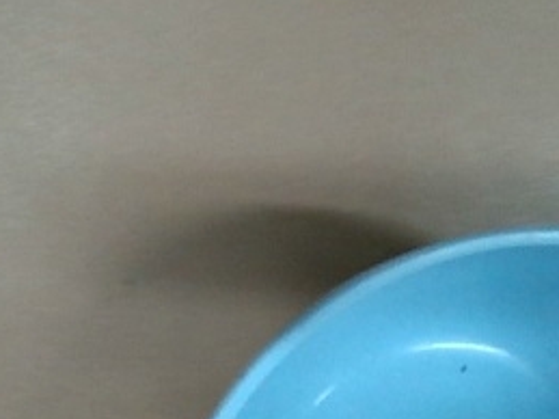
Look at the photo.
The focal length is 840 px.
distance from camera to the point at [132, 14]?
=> 19.0 centimeters
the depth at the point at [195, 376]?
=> 19.5 centimeters
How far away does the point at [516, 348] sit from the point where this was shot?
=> 18.3 centimeters
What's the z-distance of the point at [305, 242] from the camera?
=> 19.7 centimeters
